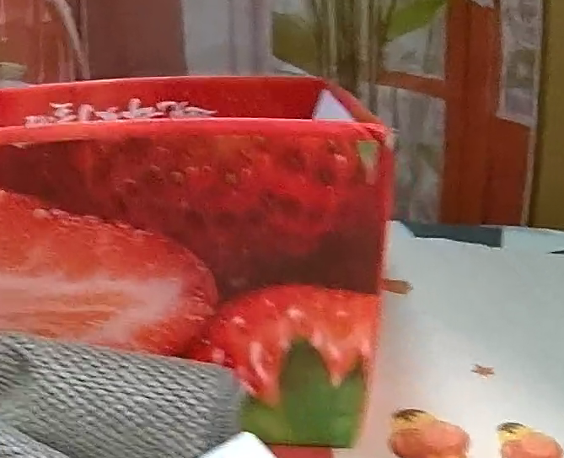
dist point (335, 416) to point (491, 29)?
a. 35.7 inches
b. 21.8 inches
c. 13.2 inches
d. 8.1 inches
=> b.
Which is more close to camera, point (262, 169) or point (58, 110)?
a. point (262, 169)
b. point (58, 110)
=> a.
Could you estimate how far point (88, 229) is from the camera?
a. 18.1 inches
b. 8.7 inches
=> b.
